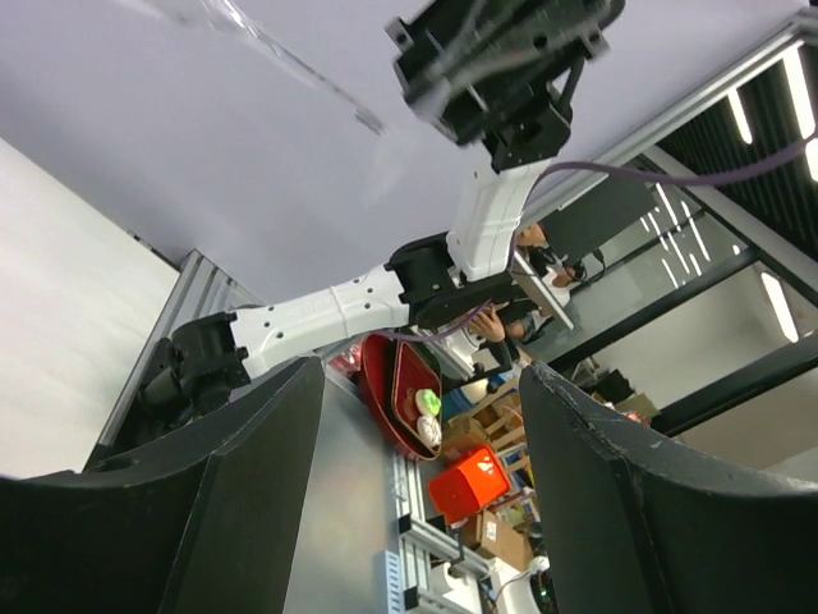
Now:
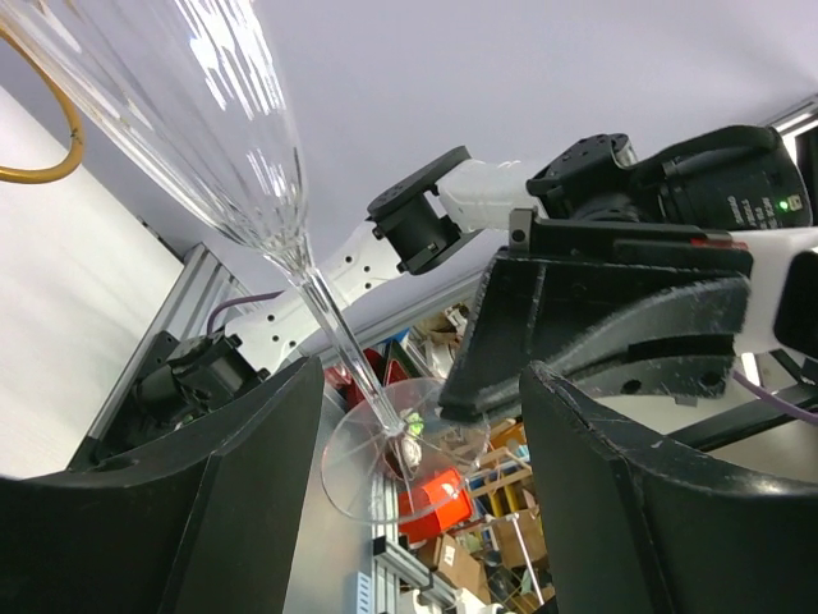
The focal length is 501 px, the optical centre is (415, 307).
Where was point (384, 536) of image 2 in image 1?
[408, 515]
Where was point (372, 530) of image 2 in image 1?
[397, 510]
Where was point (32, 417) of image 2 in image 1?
[42, 431]
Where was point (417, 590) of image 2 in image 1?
[448, 563]
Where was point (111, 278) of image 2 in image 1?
[107, 292]
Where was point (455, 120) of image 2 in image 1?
hidden
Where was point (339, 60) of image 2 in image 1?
[299, 50]
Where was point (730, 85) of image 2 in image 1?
[703, 17]
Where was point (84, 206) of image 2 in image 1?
[73, 227]
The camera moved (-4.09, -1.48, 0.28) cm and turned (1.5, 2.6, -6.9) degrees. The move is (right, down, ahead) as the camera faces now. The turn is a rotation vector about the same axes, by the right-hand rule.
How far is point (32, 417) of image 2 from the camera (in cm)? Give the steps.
Match in image 1: (42, 431)
Lens distortion: small
Without the rotation = (42, 431) rotated by (-1.5, -2.6, 6.9) degrees = (-11, 401)
Parallax in x = -11 - 32 = -43 px
Pixels from centre = -11 - 415 = -426 px
Depth = (focal length × move right - pixels from centre × move ahead) / parallax = (501 × (-4.09) - (-426) × 0.28) / (-43) = (-2049.09 - (-119.28)) / (-43) = -1929.81 / (-43) = 44.9 cm
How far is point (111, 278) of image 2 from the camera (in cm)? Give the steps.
Match in image 1: (107, 292)
Lens distortion: small
Without the rotation = (107, 292) rotated by (-1.5, -2.6, 6.9) degrees = (79, 266)
Parallax in x = 79 - 111 = -32 px
Pixels from centre = 79 - 415 = -336 px
Depth = (focal length × move right - pixels from centre × move ahead) / parallax = (501 × (-4.09) - (-336) × 0.28) / (-32) = (-2049.09 - (-94.08)) / (-32) = -1955.01 / (-32) = 61.1 cm
